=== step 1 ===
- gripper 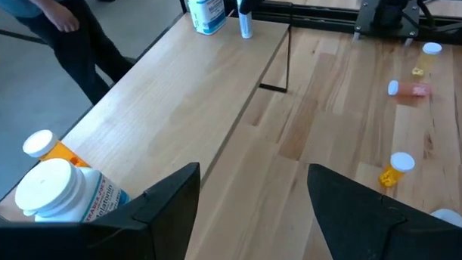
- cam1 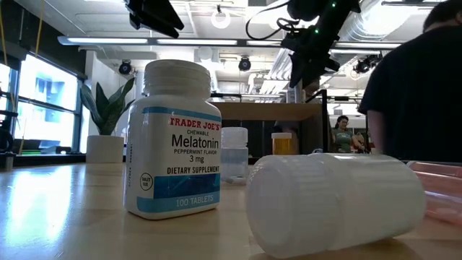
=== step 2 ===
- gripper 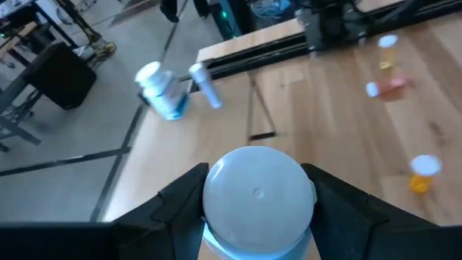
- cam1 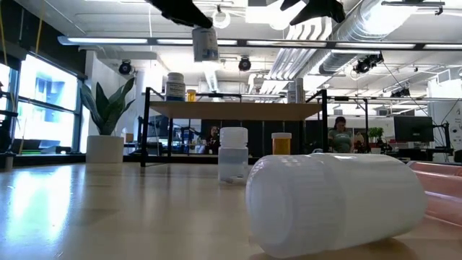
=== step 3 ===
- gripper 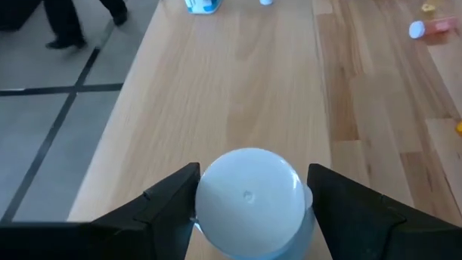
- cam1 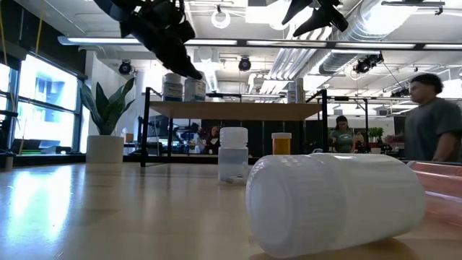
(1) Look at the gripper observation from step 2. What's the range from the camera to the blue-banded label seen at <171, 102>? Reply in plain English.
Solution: 37.3 cm.
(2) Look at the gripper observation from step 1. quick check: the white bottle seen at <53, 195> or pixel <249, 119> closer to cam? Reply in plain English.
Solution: The white bottle seen at <53, 195>, by the look of it.
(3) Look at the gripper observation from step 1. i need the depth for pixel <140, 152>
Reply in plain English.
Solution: I'd estimate 27.7 cm.
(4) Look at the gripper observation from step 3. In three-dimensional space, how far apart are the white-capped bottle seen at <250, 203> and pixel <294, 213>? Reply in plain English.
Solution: About 1.5 cm.
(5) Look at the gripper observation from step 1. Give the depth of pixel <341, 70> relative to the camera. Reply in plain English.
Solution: Depth: 51.4 cm.
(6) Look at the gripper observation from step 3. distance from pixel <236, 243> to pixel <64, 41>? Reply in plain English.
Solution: 278.2 cm
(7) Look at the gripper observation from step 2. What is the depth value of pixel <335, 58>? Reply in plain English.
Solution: About 55.2 cm.
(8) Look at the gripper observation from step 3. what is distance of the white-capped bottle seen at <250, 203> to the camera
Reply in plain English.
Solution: Its depth is about 8.5 cm.
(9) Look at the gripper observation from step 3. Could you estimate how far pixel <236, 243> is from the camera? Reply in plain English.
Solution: Maybe 8.0 cm.
